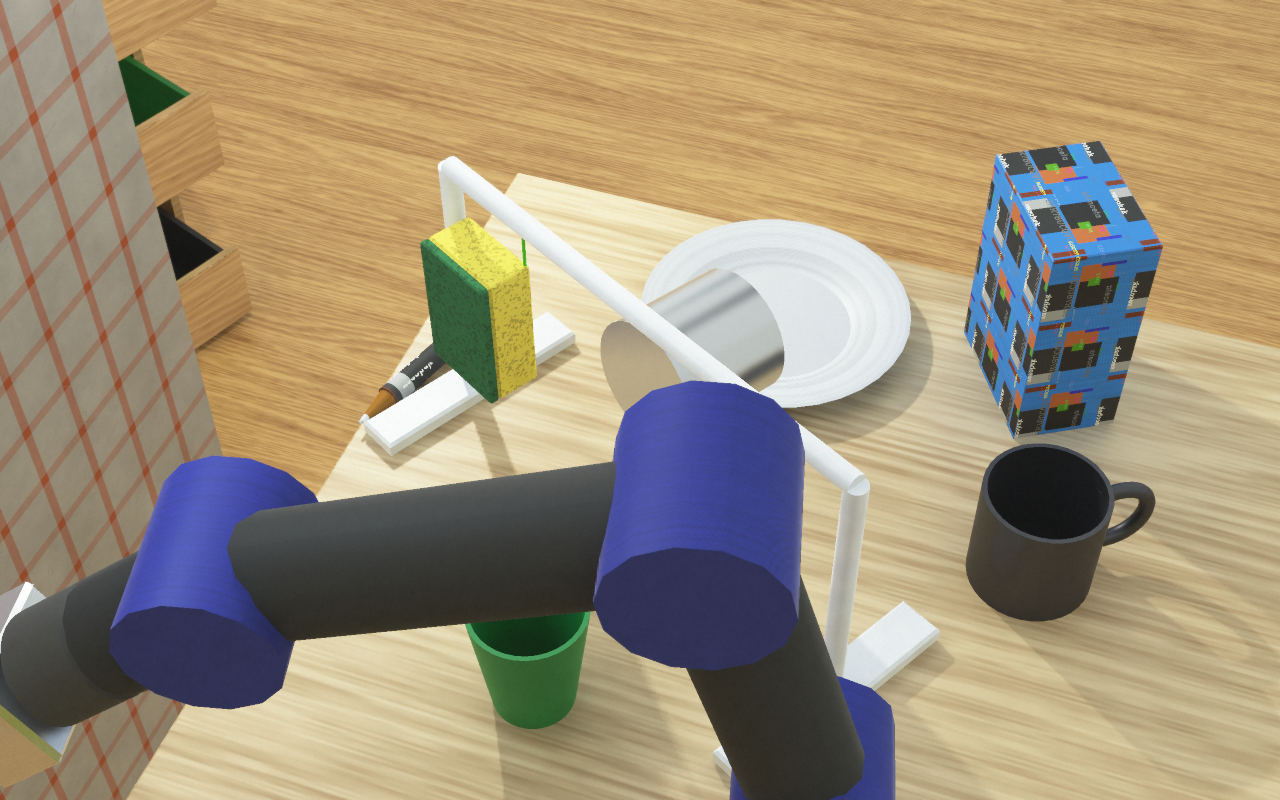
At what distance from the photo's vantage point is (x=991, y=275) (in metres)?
1.184

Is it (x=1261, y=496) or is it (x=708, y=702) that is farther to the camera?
(x=1261, y=496)

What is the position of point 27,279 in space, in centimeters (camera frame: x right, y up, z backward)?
(-48.9, 9.6, -141.9)

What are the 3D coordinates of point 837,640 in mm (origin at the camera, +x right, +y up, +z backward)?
(111, -135, -995)

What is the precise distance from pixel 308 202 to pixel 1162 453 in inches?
66.99

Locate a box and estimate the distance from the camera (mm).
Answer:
(1059, 287), 1089 mm

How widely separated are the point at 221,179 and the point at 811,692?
6.818 feet

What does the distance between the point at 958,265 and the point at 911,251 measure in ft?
0.231

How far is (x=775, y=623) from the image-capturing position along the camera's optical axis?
0.684 m

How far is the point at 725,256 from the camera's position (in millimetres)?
1298

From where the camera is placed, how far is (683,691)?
1054 mm

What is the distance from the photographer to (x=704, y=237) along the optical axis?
1303 mm

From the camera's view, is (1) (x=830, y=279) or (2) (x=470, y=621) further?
(1) (x=830, y=279)

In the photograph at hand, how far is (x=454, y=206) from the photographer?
1.096m

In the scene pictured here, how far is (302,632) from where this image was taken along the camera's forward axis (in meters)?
0.777

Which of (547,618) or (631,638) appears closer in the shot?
(631,638)

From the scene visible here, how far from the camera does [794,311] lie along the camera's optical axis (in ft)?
4.161

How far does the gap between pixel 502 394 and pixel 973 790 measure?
37.4 centimetres

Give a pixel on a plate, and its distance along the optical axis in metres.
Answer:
[809,300], 1.276 metres
